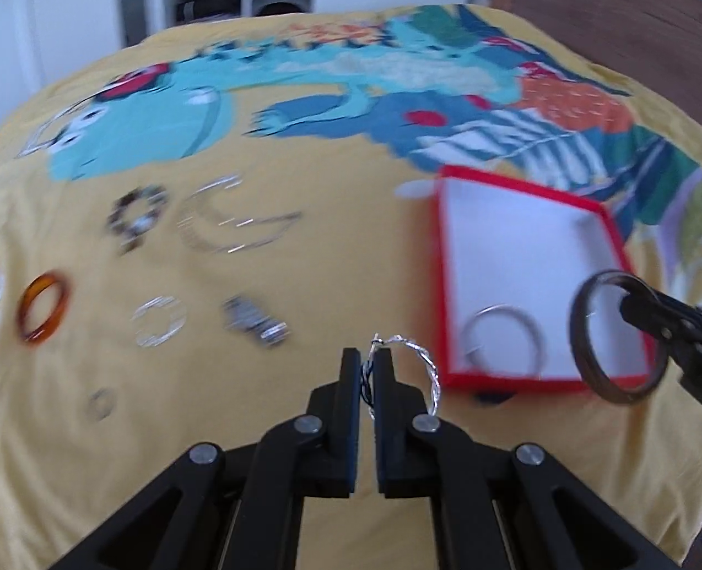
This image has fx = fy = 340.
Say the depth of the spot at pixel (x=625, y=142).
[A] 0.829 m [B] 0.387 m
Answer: [B]
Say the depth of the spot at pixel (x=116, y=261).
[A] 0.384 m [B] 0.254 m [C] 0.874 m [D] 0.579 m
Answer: [B]
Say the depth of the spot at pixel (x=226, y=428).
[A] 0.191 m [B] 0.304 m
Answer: [A]
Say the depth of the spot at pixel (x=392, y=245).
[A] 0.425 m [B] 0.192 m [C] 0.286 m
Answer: [C]
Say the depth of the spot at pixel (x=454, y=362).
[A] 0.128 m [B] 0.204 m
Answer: [B]
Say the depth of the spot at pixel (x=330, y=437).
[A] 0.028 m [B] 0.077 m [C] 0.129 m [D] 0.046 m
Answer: [B]
